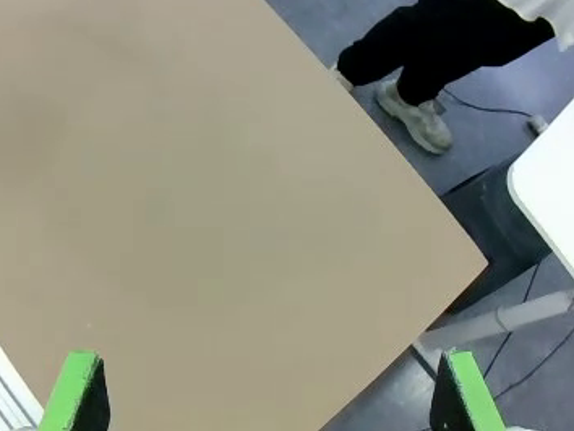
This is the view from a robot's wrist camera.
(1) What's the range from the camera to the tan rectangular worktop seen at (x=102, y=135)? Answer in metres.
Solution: 0.746 metres
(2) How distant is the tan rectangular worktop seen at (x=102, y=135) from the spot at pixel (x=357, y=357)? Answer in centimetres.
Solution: 44.2 centimetres
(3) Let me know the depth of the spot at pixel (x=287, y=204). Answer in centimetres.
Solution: 78.3 centimetres
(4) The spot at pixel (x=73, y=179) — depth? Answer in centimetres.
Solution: 71.7 centimetres
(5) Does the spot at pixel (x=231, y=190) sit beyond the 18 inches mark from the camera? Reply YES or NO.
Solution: YES
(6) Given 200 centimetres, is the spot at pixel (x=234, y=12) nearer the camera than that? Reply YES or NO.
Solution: YES
